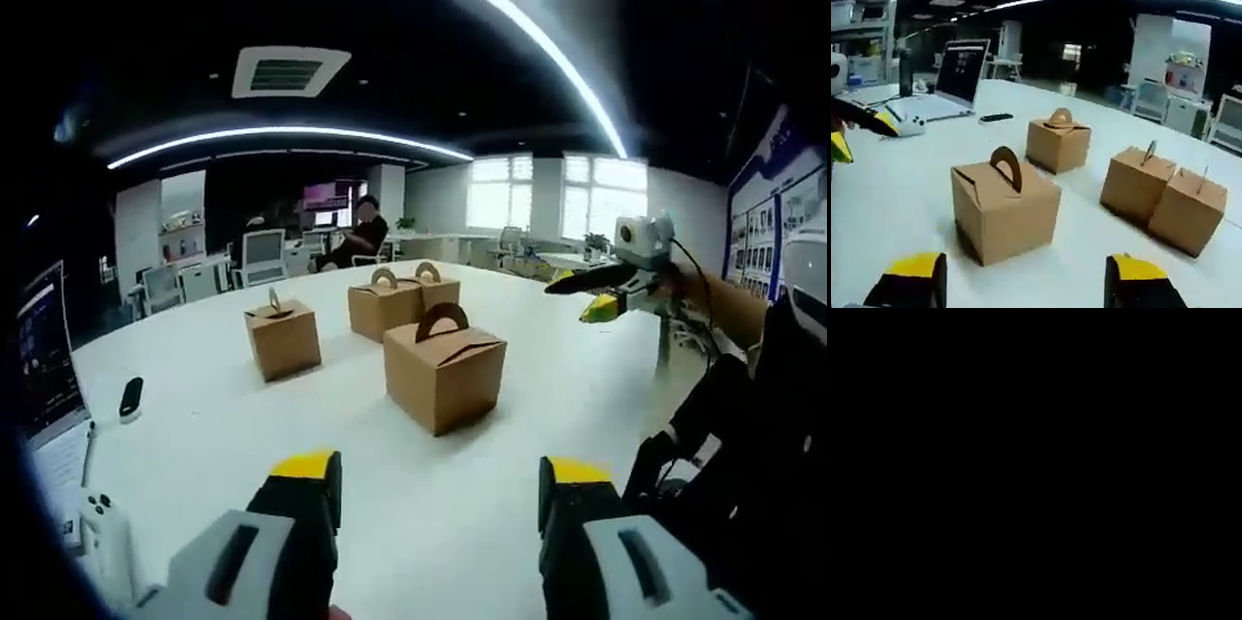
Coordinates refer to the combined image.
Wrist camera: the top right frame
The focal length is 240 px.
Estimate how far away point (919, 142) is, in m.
0.549
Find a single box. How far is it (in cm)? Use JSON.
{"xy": [1059, 142], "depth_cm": 43.7}
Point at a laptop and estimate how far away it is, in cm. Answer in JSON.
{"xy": [959, 76], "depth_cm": 86.5}
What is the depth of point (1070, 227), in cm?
31.6
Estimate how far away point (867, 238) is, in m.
0.241
